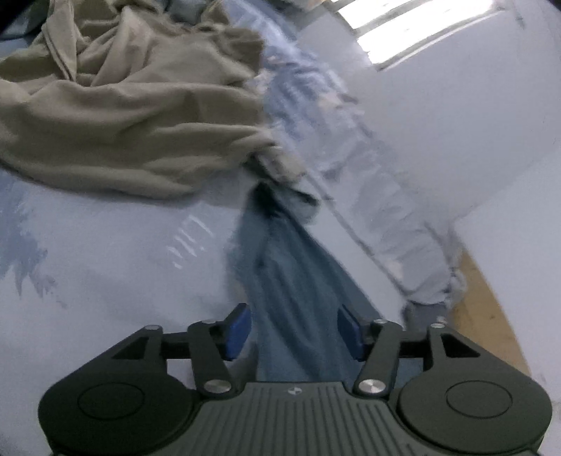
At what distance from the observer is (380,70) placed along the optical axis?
1097 millimetres

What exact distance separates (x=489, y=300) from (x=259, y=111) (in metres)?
1.423

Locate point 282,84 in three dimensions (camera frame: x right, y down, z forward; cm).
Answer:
(-3.8, -51.9, 72.7)

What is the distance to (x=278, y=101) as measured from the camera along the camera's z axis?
69.5 centimetres

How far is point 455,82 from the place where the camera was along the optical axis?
1072mm

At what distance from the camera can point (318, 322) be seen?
274mm

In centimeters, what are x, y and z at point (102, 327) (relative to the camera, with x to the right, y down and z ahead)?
(-11.4, 4.8, 11.9)

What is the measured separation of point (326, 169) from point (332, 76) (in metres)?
0.561

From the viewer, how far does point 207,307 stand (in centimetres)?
19.7

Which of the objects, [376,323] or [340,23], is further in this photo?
[340,23]

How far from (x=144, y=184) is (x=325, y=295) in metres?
0.231

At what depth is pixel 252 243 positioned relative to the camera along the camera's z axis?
0.268 m

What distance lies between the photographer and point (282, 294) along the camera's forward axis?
0.252 m

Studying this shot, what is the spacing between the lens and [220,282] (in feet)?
0.728

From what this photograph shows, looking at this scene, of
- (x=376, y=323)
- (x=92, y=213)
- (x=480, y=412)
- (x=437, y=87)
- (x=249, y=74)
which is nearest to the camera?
(x=480, y=412)

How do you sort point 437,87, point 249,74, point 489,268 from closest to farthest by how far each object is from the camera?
point 249,74 < point 437,87 < point 489,268

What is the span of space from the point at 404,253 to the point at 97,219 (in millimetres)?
1068

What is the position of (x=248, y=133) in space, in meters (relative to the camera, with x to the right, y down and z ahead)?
(-0.046, -0.110, 0.237)

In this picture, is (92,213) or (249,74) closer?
(92,213)

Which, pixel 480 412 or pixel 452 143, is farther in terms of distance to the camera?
pixel 452 143

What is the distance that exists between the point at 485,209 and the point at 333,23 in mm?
1539

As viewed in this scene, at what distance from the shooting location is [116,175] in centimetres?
15.8

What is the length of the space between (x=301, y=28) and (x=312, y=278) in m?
1.292
